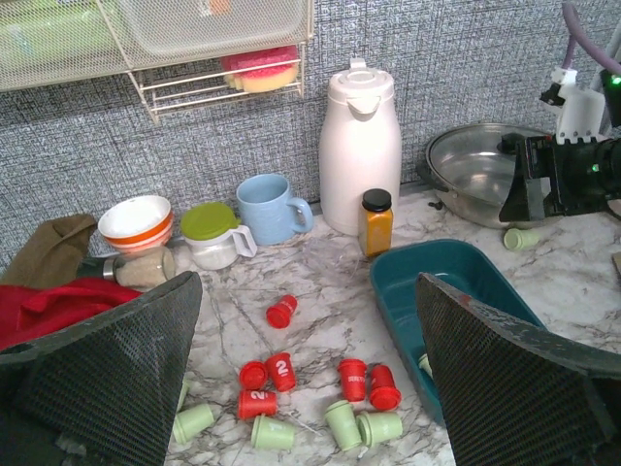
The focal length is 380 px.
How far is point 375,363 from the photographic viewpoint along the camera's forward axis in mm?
481

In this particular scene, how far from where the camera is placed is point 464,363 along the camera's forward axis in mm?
103

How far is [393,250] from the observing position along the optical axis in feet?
1.753

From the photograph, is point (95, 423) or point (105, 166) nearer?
point (95, 423)

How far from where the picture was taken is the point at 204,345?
519mm

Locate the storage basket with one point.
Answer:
[457, 282]

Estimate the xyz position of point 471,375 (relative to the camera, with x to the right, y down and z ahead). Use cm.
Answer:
(4.2, 3.7, 9.8)

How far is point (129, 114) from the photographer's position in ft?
1.901

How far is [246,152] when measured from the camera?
0.676 meters

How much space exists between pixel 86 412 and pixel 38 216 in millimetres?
707

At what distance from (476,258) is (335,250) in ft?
0.715

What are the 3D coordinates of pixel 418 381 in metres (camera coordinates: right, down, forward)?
(0.113, 0.153, 0.395)

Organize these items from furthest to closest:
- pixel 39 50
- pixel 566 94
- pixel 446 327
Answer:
pixel 566 94
pixel 39 50
pixel 446 327

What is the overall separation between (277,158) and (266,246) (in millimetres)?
166

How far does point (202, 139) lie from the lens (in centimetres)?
63.7

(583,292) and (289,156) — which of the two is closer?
(583,292)

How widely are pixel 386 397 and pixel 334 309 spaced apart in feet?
0.511

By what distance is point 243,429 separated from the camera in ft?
1.416
